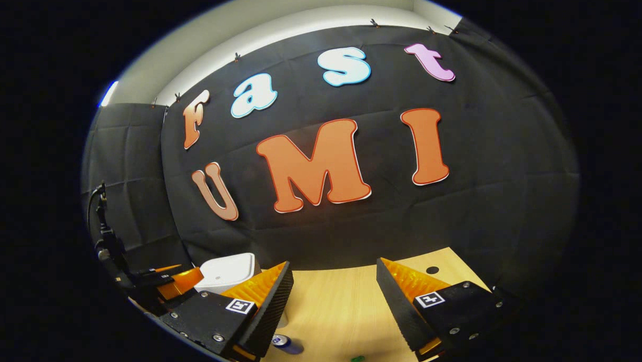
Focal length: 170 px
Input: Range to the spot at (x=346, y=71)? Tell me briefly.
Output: From the viewpoint of this photo, the spot at (x=346, y=71) is 497 mm away.
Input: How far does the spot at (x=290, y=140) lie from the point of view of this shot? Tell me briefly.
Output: In camera coordinates, the spot at (x=290, y=140) has a depth of 520 mm.
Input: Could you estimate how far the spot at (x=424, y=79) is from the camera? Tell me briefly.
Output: From where the picture was taken, the spot at (x=424, y=79) is about 458 mm away.
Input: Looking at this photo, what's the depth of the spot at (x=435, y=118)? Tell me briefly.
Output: The spot at (x=435, y=118) is at a depth of 459 mm.
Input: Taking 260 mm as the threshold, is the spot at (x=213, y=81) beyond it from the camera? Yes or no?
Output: yes
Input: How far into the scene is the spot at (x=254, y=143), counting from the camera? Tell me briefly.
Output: The distance from the camera to the spot at (x=254, y=143) is 539 mm.
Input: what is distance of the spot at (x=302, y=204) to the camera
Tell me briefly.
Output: The spot at (x=302, y=204) sits 544 mm from the camera.
